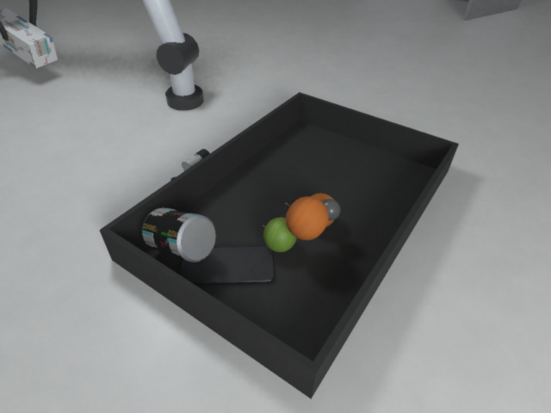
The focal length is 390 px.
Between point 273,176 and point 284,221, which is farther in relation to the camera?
point 273,176

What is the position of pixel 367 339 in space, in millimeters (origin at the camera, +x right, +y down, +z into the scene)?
(134, 195, 568)

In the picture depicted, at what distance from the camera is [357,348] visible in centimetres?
55.7

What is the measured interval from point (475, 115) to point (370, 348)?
794 millimetres

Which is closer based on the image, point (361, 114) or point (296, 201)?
point (296, 201)

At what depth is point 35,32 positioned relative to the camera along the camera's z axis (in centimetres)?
108.7

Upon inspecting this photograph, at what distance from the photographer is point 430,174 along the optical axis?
33.83 inches

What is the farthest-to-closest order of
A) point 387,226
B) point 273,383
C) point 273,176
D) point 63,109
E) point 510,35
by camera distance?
point 510,35
point 63,109
point 273,176
point 387,226
point 273,383

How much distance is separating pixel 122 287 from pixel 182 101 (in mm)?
578

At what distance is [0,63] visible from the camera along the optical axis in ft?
4.146

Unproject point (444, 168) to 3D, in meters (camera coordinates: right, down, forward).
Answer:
(0.336, -0.076, 0.769)

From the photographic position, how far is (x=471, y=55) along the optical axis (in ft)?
4.539

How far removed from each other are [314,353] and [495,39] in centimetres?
152.2

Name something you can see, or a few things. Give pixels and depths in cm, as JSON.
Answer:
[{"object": "can", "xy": [179, 234], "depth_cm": 57.9}, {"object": "ball", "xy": [332, 208], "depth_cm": 64.9}, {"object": "box", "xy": [27, 40], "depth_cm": 105.8}]

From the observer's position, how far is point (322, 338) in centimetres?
56.4

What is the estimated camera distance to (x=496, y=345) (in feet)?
1.851

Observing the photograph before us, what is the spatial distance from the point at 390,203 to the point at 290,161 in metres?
0.243

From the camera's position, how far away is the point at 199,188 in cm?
77.7
